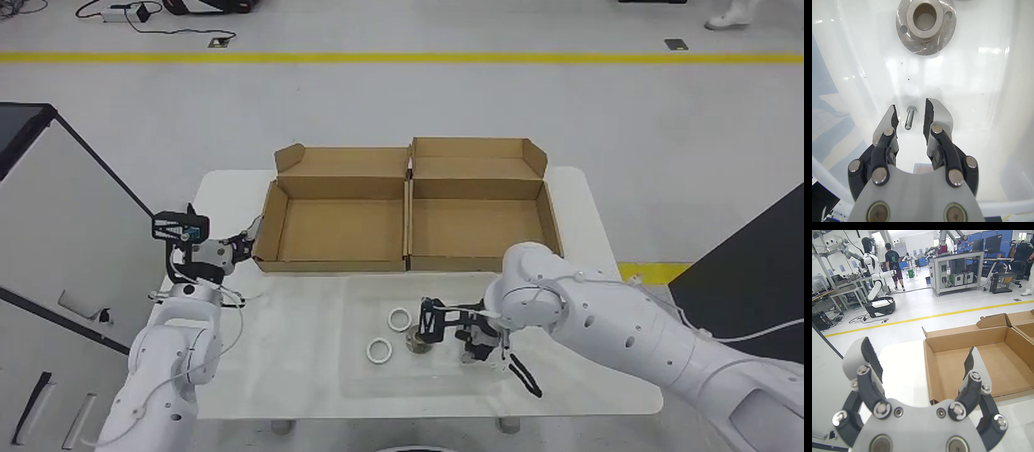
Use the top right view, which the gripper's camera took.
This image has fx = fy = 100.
Input: What's the length of the vector from pixel (1003, 209) to pixel (923, 111)? (Unit: mm) Digits only.
Output: 130
Input: What's the length of the vector from pixel (961, 163) to pixel (924, 83)? (Unit: mm) Digits only.
Output: 94
Input: What's the length of the vector from pixel (1014, 80) to pixel (988, 49)? (Unit: mm) Digits only.
Output: 51
Input: Give the depth of pixel (817, 126) relative to the camera. (Unit: mm) Digits only.
Output: 168
Input: At what distance from the camera does pixel (1014, 80) appear? (Unit: mm) Digits only.
Output: 118
Input: Estimate the camera's range to pixel (923, 111). (Unit: mm) Digits only.
Output: 150
Input: Which is the far one, pixel (961, 163) or pixel (988, 49)?
Output: pixel (988, 49)
